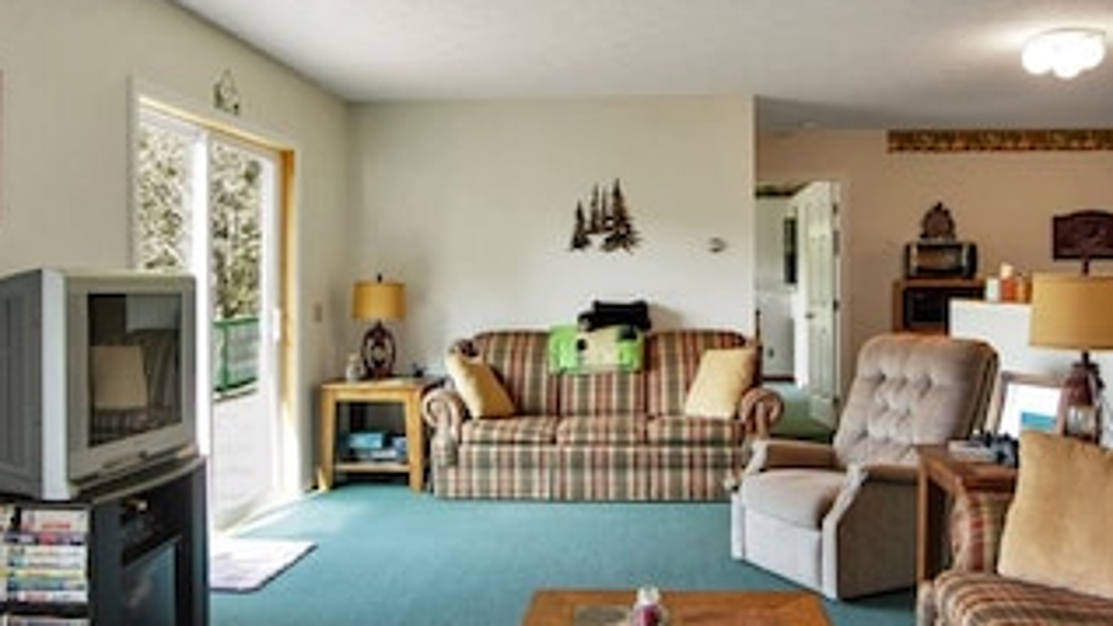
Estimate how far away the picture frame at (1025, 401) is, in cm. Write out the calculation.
Endpoints: (995, 402), (1068, 402)
True size: about 28.9 cm
Apparent size = 1068 - 995 = 73 px
Focal length: about 930 px
Depth = focal length * true size / apparent size = 930 * 28.9 / 73 = 368.2 cm
